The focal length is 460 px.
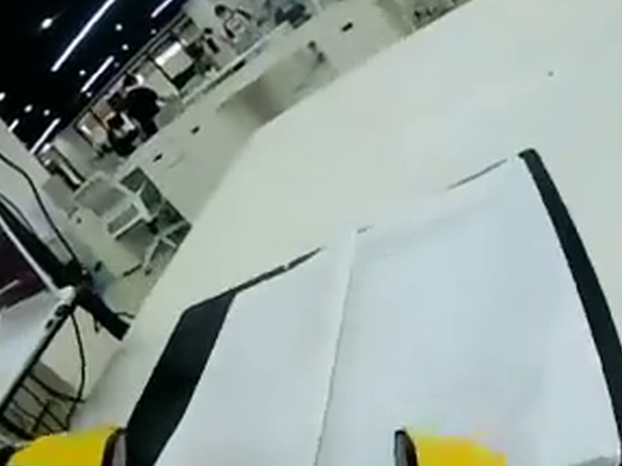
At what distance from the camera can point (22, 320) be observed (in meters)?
0.614

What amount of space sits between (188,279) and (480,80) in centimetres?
54.2

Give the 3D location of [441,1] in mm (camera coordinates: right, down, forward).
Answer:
(1400, -2346, 4107)

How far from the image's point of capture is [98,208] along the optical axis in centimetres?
324.0

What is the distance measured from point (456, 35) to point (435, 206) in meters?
0.561

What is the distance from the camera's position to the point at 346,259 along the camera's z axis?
1.481ft

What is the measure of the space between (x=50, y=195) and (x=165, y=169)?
4.728ft

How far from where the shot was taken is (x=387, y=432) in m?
0.264

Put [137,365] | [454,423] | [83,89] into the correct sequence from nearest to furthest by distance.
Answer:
1. [454,423]
2. [137,365]
3. [83,89]

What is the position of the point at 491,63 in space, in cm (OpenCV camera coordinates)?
(27.4, -24.8, 60.9)

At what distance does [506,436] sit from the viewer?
0.210 metres

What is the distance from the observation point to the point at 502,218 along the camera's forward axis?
35.2cm

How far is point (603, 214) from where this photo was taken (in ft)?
0.953

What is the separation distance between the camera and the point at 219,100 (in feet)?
9.164

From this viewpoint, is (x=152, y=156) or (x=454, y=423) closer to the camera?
(x=454, y=423)

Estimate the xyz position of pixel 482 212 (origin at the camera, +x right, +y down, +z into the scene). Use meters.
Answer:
(0.149, -0.018, 0.375)

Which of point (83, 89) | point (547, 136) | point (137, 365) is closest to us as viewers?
point (547, 136)

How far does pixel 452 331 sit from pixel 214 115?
2.597 metres

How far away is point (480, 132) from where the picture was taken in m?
0.491

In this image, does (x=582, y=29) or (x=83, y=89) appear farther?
(x=83, y=89)

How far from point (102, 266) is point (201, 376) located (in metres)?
3.675

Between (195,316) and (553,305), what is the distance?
0.459 meters

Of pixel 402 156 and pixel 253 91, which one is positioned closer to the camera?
pixel 402 156
